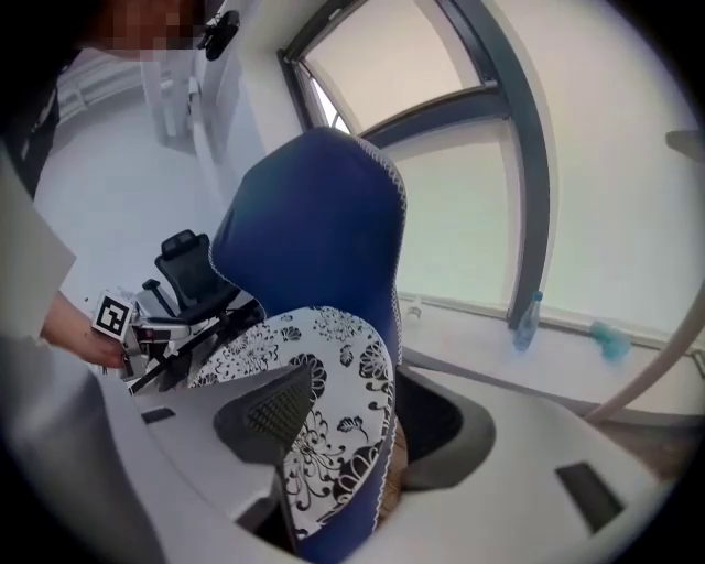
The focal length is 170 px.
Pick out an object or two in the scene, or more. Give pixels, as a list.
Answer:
- bottle [531,318]

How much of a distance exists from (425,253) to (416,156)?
0.430 metres

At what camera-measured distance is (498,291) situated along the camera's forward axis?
1.970 ft

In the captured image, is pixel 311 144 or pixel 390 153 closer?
pixel 311 144

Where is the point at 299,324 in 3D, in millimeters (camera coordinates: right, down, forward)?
(-109, 87, 318)

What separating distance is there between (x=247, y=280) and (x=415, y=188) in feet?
2.311

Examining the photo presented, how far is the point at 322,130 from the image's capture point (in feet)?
0.751

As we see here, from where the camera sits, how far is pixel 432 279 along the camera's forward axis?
800 mm

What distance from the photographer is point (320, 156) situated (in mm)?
235

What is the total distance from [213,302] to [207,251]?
51.4 centimetres

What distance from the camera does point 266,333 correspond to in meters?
0.330

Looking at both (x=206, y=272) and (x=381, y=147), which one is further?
(x=206, y=272)

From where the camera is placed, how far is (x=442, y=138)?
44.5 cm

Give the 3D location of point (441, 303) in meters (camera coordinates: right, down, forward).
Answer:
(0.464, 0.118, 0.820)

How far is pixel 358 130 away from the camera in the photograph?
2.616 ft

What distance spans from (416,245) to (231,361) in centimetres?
81.9

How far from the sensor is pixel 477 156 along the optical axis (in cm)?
41.0

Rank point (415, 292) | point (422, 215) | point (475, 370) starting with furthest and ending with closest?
point (415, 292)
point (422, 215)
point (475, 370)
